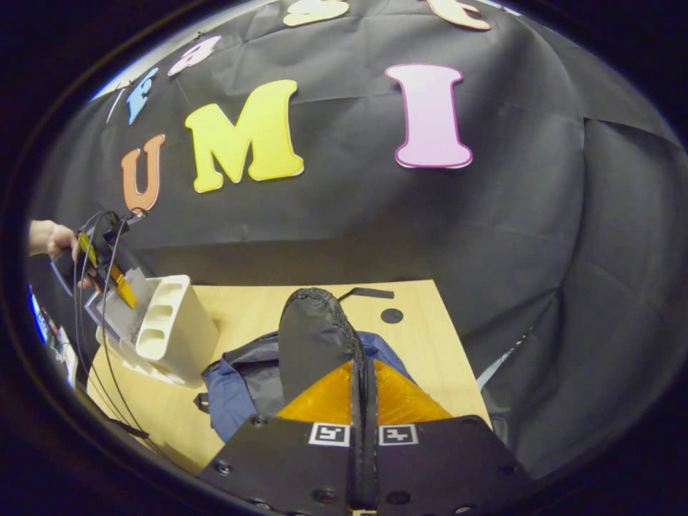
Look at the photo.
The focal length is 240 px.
Along the optical axis, the spot at pixel x=419, y=358 lies beyond the spot at pixel x=337, y=313 by 253 millimetres.
Along the optical axis, the spot at pixel x=491, y=218 lies beyond the schoolbag at x=312, y=332 by 332 millimetres.
Along the optical axis, the spot at pixel x=489, y=262 lies beyond the spot at pixel x=519, y=139 by 181 millimetres.
Along the optical axis, the spot at pixel x=349, y=119 lies beyond the spot at pixel x=297, y=428 by 383 millimetres.
